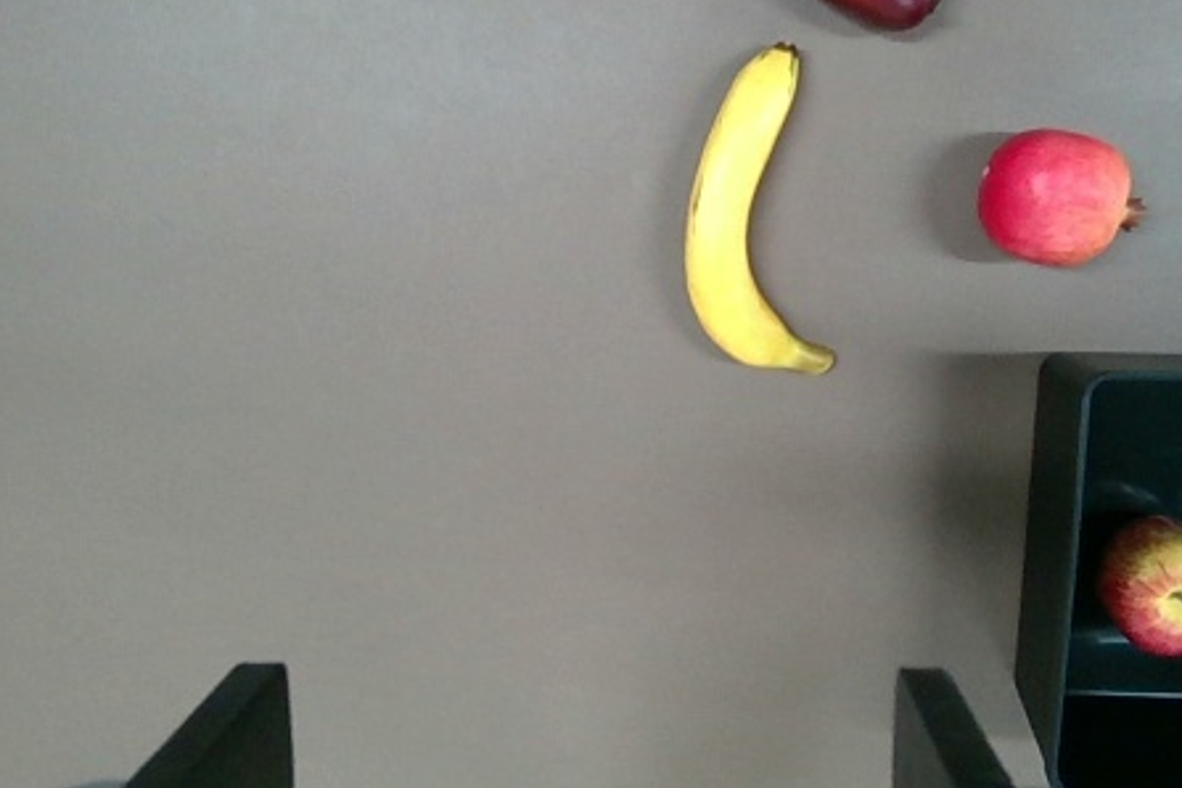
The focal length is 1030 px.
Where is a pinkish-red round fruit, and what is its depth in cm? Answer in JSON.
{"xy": [1056, 202], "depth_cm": 53.6}
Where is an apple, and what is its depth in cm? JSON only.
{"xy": [1167, 580], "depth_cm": 56.7}
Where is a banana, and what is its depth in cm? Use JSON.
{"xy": [728, 297], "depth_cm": 59.0}
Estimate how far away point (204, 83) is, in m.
0.62
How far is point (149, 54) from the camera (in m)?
0.62
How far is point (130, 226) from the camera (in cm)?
63.9
